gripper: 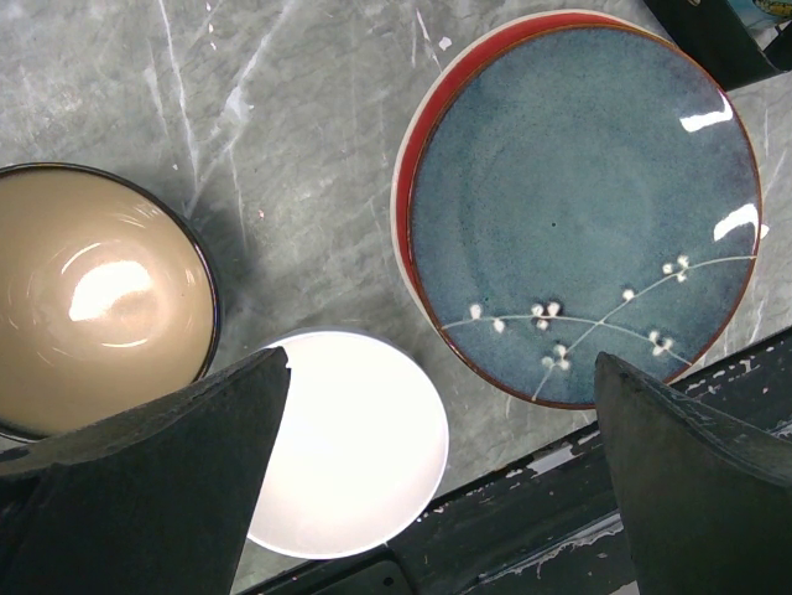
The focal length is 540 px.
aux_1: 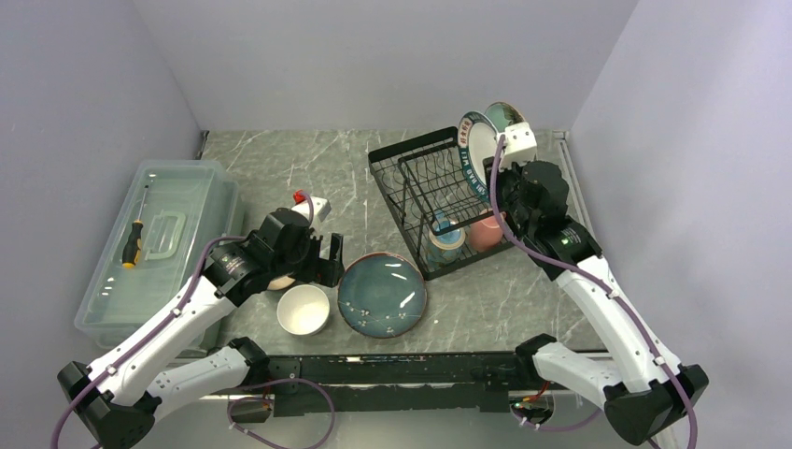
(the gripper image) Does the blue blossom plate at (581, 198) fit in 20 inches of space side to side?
yep
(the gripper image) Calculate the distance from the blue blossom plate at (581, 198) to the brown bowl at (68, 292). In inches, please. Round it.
About 11 inches.
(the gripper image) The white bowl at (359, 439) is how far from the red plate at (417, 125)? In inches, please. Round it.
It's about 7 inches.
